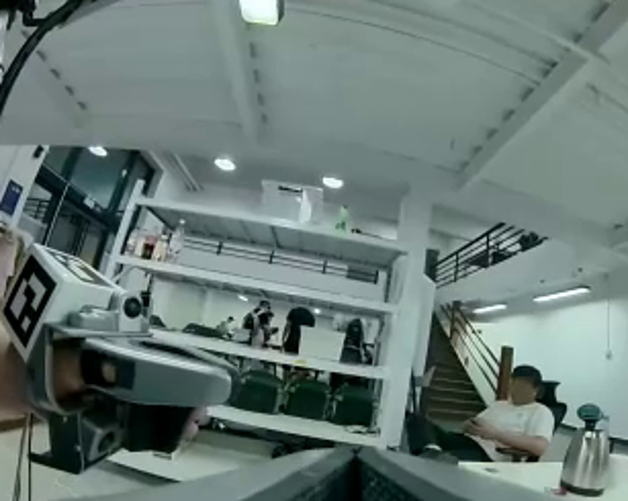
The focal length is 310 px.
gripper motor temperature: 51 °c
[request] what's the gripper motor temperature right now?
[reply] 51 °c
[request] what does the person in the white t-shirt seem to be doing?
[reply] sitting back in a chair
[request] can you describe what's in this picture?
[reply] a big white indoor space with a metal shelving unit in the middle, a gripper device with a black and white marker on the left, and a person in a white t-shirt sitting near a staircase on the right.
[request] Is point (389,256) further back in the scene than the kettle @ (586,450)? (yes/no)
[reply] yes
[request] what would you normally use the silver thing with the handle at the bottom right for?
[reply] holding and pouring hot drinks or water
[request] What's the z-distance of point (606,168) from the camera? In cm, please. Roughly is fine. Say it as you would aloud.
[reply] one hundred ninety-two centimetres
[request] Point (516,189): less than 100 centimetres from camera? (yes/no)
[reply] no
